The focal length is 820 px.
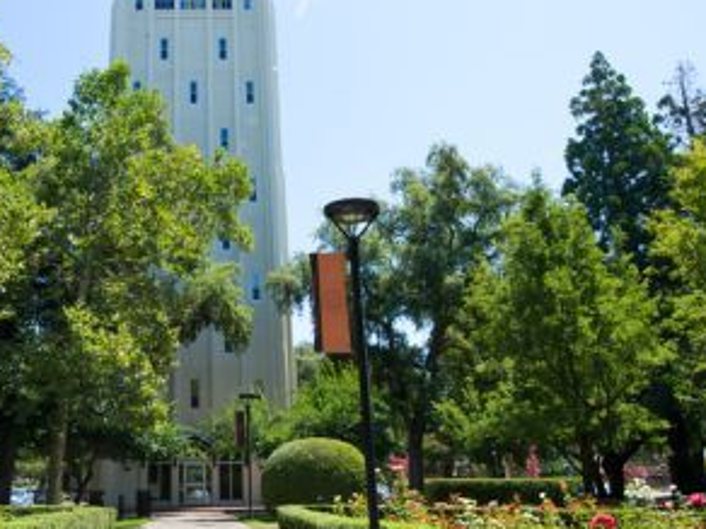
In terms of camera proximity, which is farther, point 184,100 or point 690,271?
point 184,100

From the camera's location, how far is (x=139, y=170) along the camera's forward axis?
23.8 meters

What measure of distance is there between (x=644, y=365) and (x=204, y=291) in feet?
57.1

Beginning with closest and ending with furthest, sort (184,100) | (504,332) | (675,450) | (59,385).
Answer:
(59,385) → (504,332) → (675,450) → (184,100)

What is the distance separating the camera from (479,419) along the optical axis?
3074 centimetres

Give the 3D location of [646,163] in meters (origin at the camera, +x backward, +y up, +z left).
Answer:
(-37.50, 4.51, -12.02)

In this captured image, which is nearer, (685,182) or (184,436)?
(685,182)

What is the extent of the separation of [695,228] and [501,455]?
25034mm

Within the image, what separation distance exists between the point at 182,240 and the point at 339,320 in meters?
14.1

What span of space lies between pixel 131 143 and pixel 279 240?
26.4 meters

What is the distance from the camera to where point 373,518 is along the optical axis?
10.8 metres

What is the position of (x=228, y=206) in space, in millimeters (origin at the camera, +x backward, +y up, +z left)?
(-27152, 1984, 4301)

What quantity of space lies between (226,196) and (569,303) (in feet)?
35.7

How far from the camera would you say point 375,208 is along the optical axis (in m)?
11.6

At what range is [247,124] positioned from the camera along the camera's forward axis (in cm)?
5145

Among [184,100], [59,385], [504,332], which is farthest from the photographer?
[184,100]

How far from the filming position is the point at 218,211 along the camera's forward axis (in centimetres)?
2687

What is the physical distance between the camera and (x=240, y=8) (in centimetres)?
5287

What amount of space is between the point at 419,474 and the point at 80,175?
90.9 feet

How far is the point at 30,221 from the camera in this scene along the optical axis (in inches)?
651

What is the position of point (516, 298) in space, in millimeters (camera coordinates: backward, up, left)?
(-23949, -821, -4229)

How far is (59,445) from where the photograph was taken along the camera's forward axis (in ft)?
75.0
